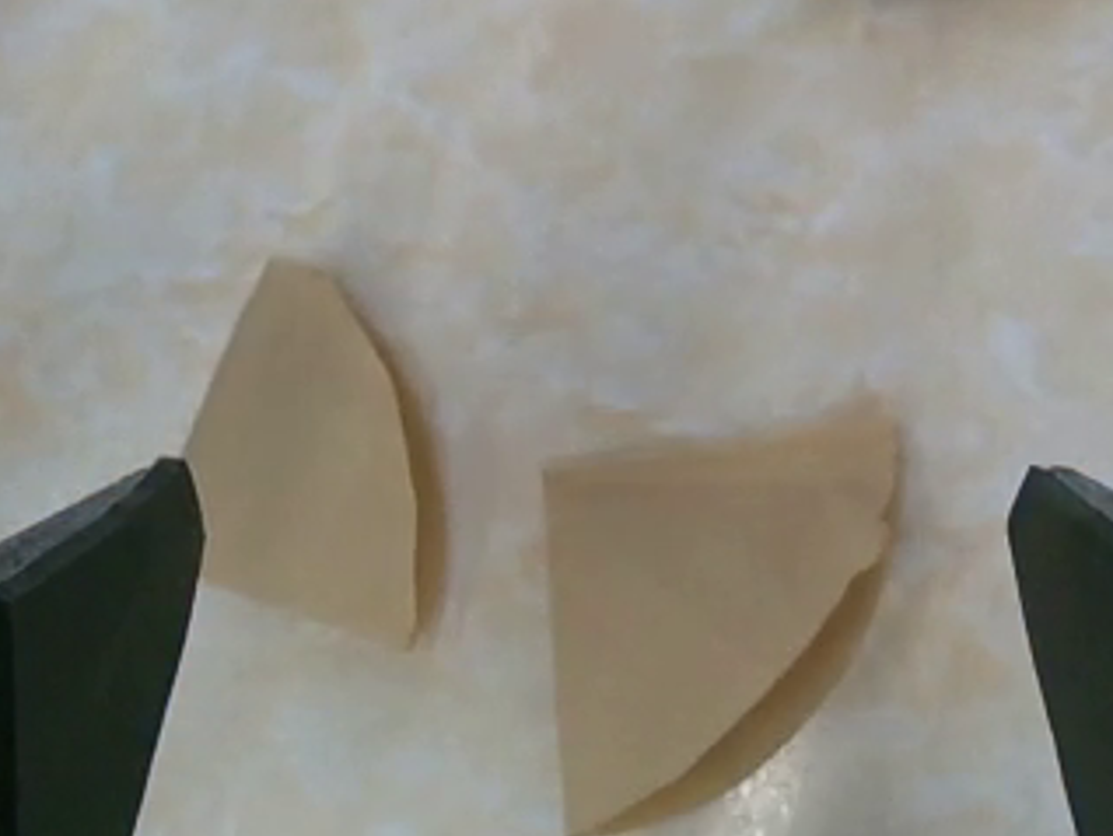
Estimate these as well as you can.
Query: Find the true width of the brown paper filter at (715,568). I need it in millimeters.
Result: Around 96mm, I'd say.
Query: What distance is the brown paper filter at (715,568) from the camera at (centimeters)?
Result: It's about 40.3cm away.
